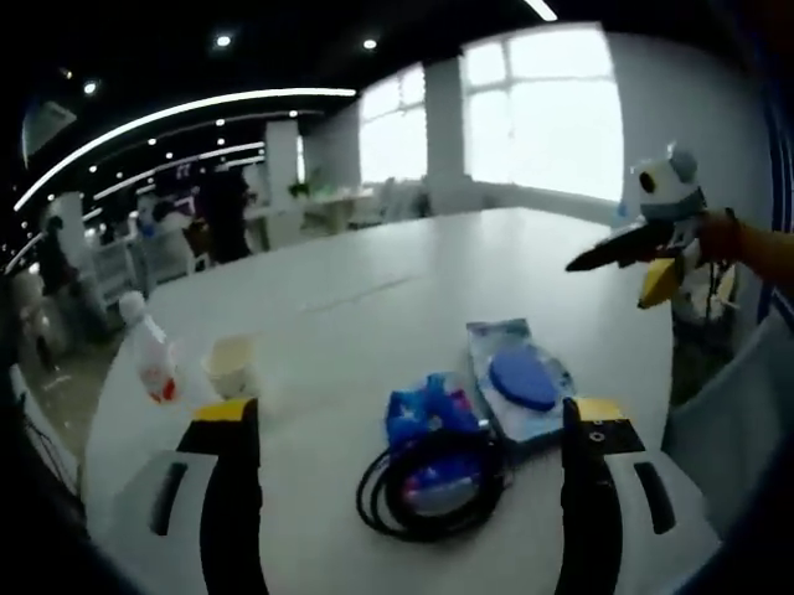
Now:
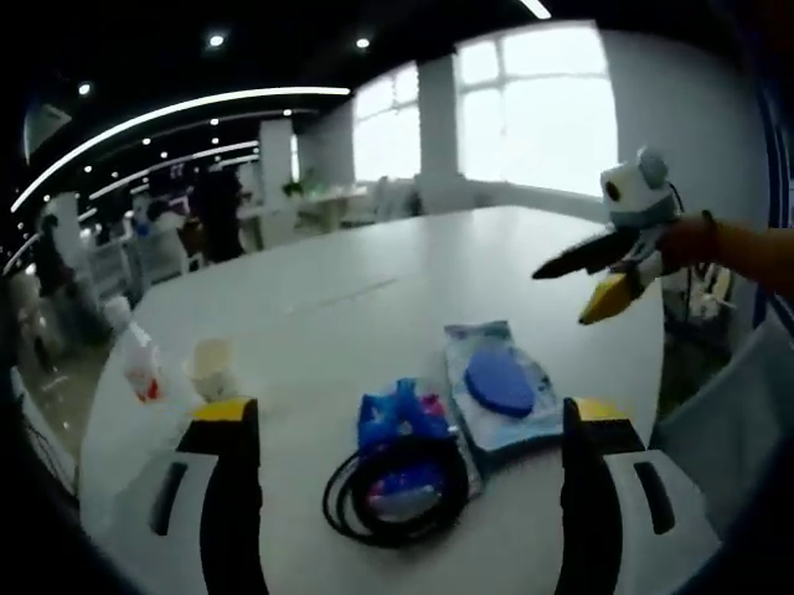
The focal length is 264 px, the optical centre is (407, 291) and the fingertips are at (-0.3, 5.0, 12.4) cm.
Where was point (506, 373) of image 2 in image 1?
[528, 369]
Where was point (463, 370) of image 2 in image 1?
[487, 365]
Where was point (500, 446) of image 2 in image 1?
[529, 438]
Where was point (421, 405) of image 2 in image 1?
[449, 401]
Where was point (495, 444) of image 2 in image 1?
[524, 436]
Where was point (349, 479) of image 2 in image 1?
[382, 475]
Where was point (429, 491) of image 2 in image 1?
[467, 483]
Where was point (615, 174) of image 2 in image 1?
[648, 166]
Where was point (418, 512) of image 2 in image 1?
[456, 505]
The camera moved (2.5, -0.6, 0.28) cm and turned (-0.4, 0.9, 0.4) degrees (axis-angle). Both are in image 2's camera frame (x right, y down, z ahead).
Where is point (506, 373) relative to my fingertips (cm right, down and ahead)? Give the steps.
Match in image 1: (528, 369)
Lens distortion: too large to triangulate
Depth by eye ≈ 28.8 cm
Right of the camera ≈ 11.8 cm
Down from the camera ≈ 9.8 cm
From the fingertips = (right, down, depth) - fingertips = (11.8, 9.8, 28.8) - (-0.3, 5.0, 12.4) = (12.1, 4.8, 16.4) cm
Between the fingers? no
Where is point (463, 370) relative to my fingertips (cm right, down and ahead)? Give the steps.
Match in image 1: (487, 365)
Lens distortion: too large to triangulate
Depth by eye ≈ 30.2 cm
Right of the camera ≈ 6.7 cm
Down from the camera ≈ 9.5 cm
From the fingertips = (right, down, depth) - fingertips = (6.7, 9.5, 30.2) - (-0.3, 5.0, 12.4) = (7.0, 4.5, 17.8) cm
Between the fingers? no
